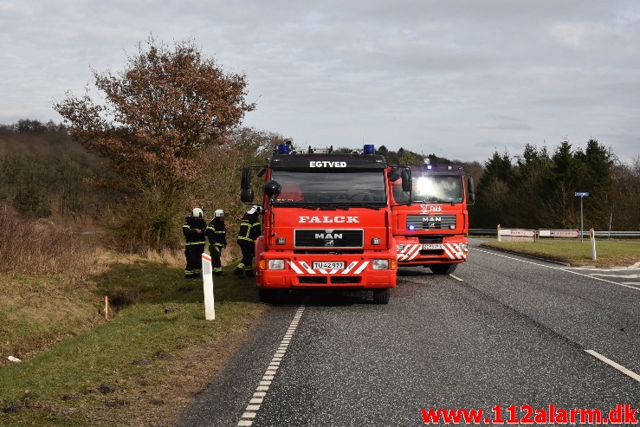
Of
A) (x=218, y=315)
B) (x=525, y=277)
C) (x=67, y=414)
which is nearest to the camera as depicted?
(x=67, y=414)

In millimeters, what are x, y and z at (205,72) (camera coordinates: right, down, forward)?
(-4413, -5449, 24359)

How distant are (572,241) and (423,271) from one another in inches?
1071

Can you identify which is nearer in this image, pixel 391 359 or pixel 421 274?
pixel 391 359

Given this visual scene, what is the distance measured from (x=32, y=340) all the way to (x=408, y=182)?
24.5 ft

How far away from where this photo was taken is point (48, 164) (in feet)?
219

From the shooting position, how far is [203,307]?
11.1m

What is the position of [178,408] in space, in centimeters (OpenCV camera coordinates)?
(-121, 167, 541)

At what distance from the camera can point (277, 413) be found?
517cm

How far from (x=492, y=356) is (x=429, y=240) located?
9.46 meters

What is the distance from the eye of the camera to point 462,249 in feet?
54.4

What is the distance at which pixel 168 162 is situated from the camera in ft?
74.1

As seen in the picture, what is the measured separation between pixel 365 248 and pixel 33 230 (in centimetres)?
987

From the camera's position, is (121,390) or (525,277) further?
(525,277)

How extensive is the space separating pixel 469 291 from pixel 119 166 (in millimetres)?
14786

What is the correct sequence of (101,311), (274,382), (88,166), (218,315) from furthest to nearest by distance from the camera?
(88,166) → (101,311) → (218,315) → (274,382)

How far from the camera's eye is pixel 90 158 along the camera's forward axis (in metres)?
65.3

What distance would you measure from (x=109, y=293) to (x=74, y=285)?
35.5 inches

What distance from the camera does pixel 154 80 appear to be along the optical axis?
23812mm

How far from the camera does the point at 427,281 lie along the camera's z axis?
15.9 metres

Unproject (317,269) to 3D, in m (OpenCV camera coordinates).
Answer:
(-0.04, 0.96, 10.77)

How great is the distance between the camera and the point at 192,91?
24141 millimetres

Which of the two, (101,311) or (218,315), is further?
(101,311)
